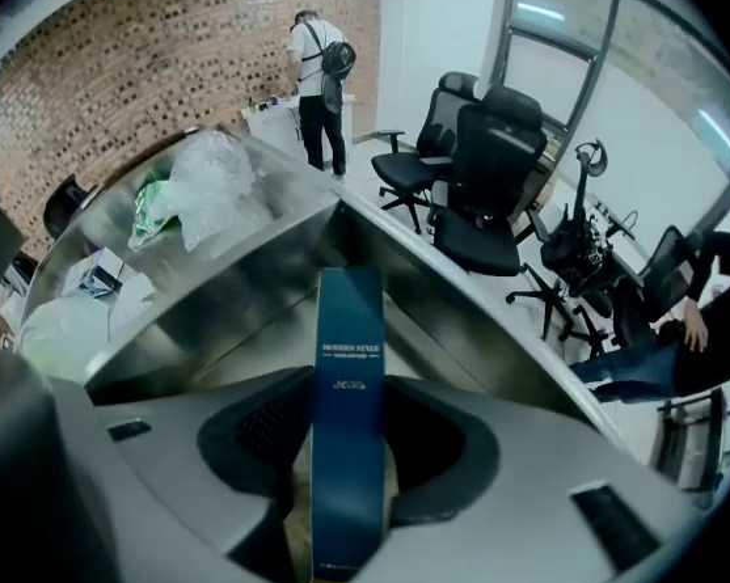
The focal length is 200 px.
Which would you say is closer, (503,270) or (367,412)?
(367,412)

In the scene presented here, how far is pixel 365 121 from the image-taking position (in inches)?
84.44

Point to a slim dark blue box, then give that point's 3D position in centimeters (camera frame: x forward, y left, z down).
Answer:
(350, 387), at (10.2, 0.7, 5.2)

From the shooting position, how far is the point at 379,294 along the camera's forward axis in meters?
0.115

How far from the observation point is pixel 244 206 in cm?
20.0

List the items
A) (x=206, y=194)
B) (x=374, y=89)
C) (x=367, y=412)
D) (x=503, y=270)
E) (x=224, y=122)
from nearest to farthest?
1. (x=367, y=412)
2. (x=206, y=194)
3. (x=503, y=270)
4. (x=224, y=122)
5. (x=374, y=89)

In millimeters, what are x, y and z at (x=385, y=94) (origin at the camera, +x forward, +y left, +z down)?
(1856, -333, -2530)

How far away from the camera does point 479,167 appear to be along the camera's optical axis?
0.886 metres

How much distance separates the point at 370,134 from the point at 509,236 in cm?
253.8

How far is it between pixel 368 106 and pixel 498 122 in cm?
215.2

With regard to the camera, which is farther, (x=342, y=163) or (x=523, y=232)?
(x=342, y=163)

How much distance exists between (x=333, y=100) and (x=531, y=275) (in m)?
2.087

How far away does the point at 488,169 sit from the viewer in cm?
87.2

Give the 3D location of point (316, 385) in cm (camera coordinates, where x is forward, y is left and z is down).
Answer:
(10.1, 2.5, 5.2)

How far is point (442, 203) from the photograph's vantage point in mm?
825

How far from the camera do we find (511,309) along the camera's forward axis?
1.310 m

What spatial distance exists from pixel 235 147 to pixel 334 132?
1637 mm

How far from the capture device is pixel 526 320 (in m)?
1.270
